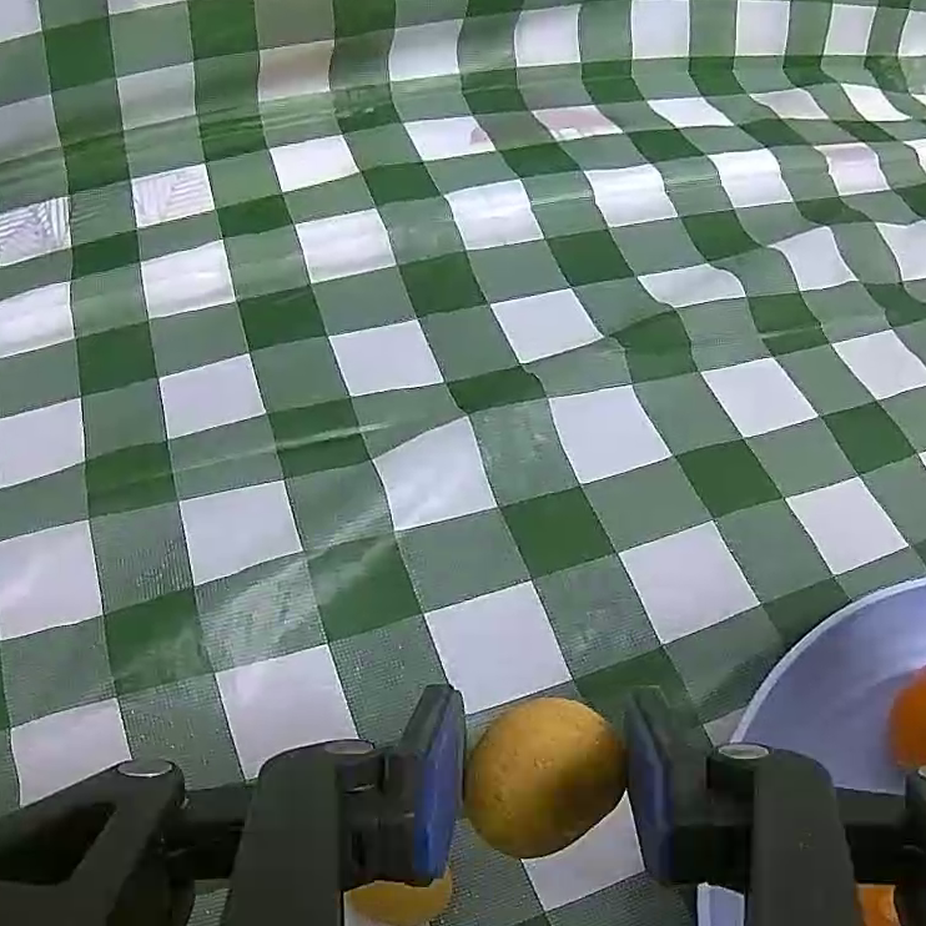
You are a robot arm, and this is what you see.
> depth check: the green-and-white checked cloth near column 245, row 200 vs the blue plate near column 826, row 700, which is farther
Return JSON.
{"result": "green-and-white checked cloth"}
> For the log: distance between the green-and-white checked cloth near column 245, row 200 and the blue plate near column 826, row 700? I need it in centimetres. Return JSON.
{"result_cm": 28}
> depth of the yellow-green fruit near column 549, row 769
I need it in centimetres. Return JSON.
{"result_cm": 13}
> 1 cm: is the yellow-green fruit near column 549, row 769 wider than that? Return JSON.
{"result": true}
